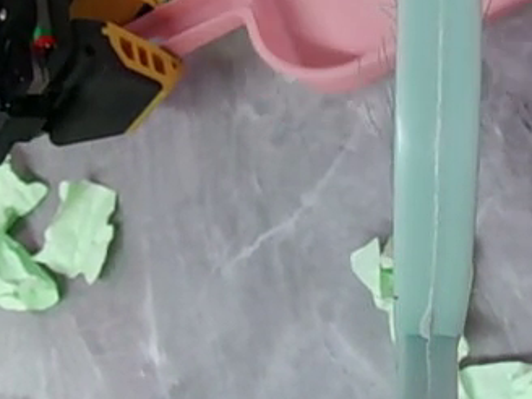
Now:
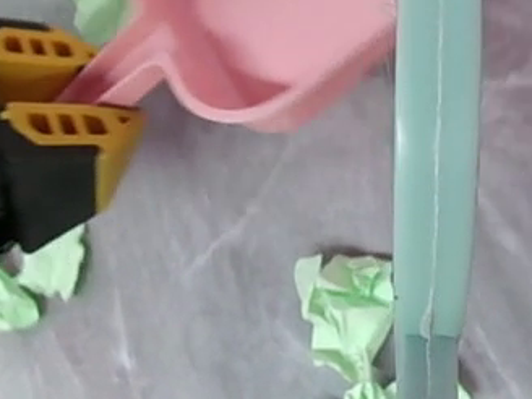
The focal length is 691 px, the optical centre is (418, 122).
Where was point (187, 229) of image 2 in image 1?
[232, 217]
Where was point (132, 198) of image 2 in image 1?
[171, 177]
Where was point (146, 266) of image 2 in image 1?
[184, 254]
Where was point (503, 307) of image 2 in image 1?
out of view
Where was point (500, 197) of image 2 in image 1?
out of view
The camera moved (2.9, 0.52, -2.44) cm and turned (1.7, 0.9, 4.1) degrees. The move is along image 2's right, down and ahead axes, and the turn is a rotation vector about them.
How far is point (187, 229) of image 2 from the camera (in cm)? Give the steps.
Same point in image 1: (232, 217)
Lens distortion: too large to triangulate
Depth ≈ 32.6 cm
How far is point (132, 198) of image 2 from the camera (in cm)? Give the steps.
Same point in image 1: (171, 177)
Lens distortion: too large to triangulate
Depth ≈ 34.5 cm
